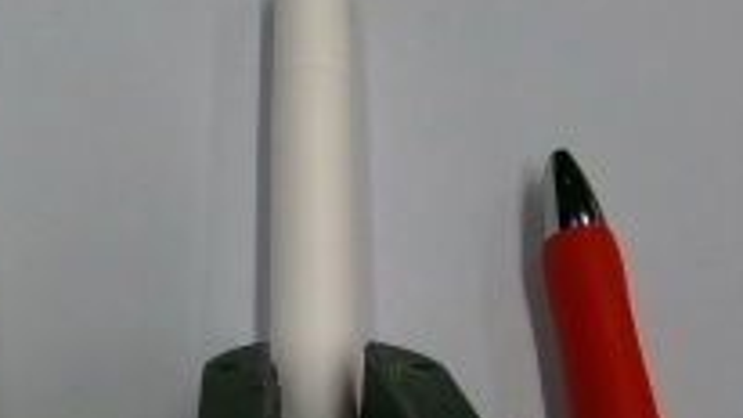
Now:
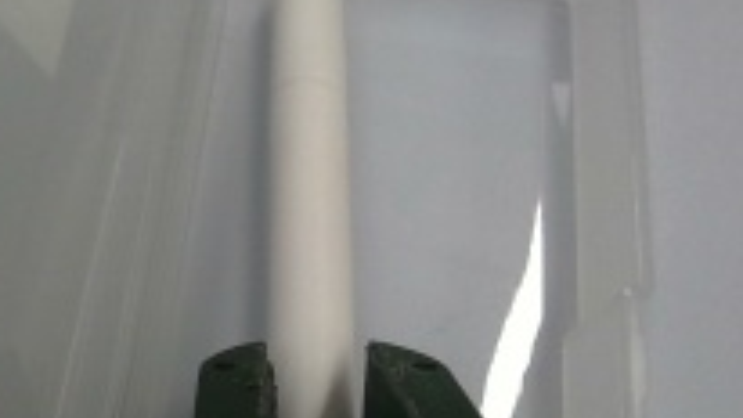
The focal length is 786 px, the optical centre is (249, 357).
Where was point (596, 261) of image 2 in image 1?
out of view
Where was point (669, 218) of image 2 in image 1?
[22, 336]
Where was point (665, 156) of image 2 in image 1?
[15, 262]
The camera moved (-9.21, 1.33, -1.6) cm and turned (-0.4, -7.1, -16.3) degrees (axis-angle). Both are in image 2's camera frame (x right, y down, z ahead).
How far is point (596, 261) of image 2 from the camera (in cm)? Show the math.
In image 1: out of view, so can't triangulate
Estimated depth ≈ 13.5 cm
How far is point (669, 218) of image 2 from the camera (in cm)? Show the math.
In image 1: (22, 336)
Lens distortion: small
Corrected for the turn = (22, 336) rotated by (0.4, 7.1, 16.3) degrees = (138, 284)
Disparity in x = 138 - 669 = -531 px
Pixels from centre = 138 - 249 = -111 px
Depth = (focal length * move right - pixels from centre * move ahead) / disparity = (786 * (-9.21) - (-111) * (-1.6)) / (-531) = (-7239.06 - 177.6) / (-531) = -7416.66 / (-531) = 14.0 cm
